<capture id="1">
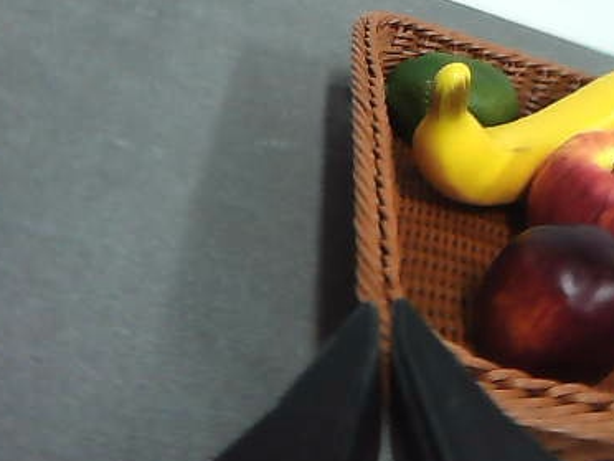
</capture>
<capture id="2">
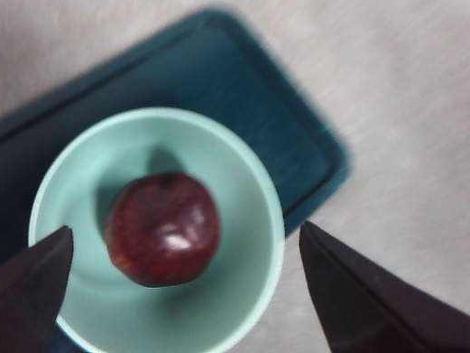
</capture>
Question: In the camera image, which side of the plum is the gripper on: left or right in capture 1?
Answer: left

